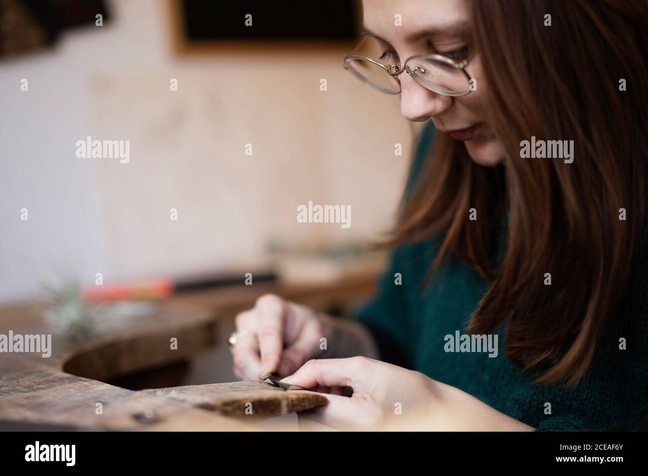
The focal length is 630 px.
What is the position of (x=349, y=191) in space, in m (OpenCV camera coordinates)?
(0.10, -0.18, 2.43)

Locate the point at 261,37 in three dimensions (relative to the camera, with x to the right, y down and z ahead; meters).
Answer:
(-0.21, -0.69, 2.17)

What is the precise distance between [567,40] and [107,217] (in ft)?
5.46

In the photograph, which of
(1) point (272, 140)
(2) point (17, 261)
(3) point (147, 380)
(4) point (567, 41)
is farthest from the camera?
(1) point (272, 140)

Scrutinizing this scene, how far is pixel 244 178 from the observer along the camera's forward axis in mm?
2188

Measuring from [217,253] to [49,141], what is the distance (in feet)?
2.06

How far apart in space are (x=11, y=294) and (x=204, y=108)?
0.82 meters

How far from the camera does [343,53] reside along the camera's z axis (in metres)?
2.37

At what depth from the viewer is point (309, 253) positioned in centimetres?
226

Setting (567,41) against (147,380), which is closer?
(567,41)

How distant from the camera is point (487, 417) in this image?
60 centimetres

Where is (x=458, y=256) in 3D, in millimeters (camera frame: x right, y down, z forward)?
(189, 26, 893)

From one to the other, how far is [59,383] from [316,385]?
0.87ft

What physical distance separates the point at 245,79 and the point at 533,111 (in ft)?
5.43

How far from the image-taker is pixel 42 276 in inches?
74.2

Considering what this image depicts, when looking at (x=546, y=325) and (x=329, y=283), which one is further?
(x=329, y=283)

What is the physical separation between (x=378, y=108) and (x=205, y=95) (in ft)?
2.27

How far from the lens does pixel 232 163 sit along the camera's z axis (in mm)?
2150

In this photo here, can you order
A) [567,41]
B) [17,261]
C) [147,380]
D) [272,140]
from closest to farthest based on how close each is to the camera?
[567,41] → [147,380] → [17,261] → [272,140]

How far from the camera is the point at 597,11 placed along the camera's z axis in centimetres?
63

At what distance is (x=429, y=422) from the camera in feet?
1.86

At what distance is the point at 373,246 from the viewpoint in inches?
40.9
